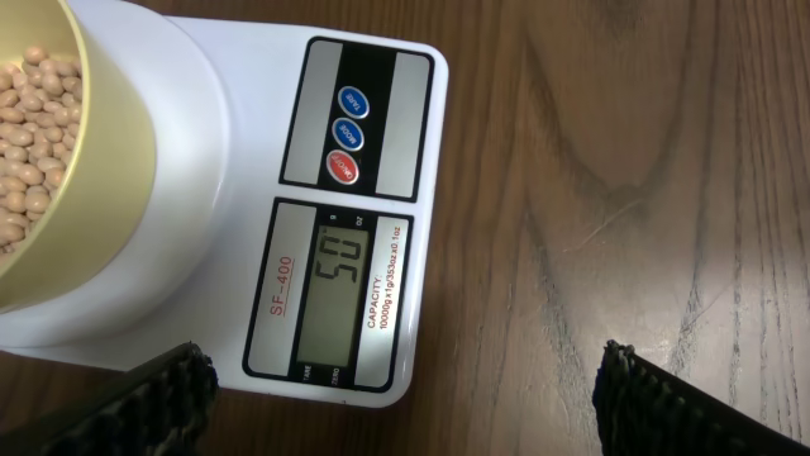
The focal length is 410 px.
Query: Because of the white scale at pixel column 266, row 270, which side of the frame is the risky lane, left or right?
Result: left
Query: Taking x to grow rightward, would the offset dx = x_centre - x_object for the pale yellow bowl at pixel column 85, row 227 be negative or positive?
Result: positive
